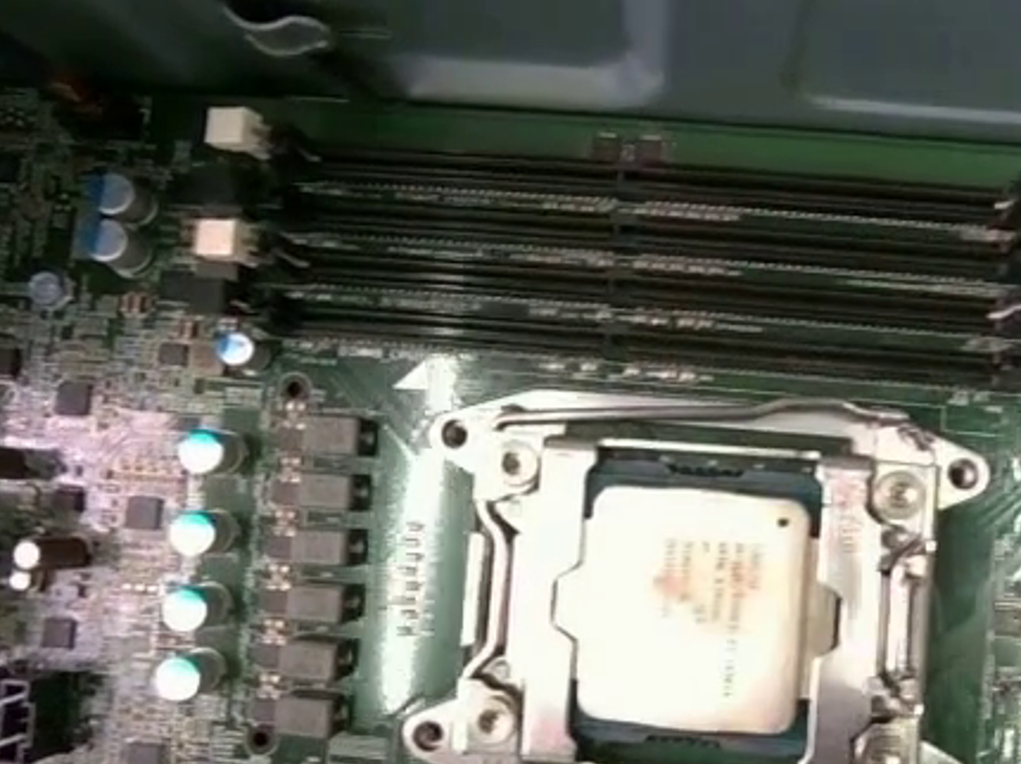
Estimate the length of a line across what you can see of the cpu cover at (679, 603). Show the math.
Real span ≈ 8.2 cm
Edge pixels: (470, 590), (927, 619)
Apparent span = √((927 − 470)² + (619 − 590)²) = 458 px
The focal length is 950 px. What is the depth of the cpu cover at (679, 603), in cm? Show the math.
Depth = focal length × real span ÷ apparent span = 950 × 8.2 ÷ 458 = 17.0 cm
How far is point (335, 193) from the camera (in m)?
0.178
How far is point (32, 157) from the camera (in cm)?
18.3
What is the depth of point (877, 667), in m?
0.165
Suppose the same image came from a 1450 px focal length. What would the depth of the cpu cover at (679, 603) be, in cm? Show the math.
Depth = focal length × real span ÷ apparent span = 1450 × 8.2 ÷ 458 = 26.0 cm
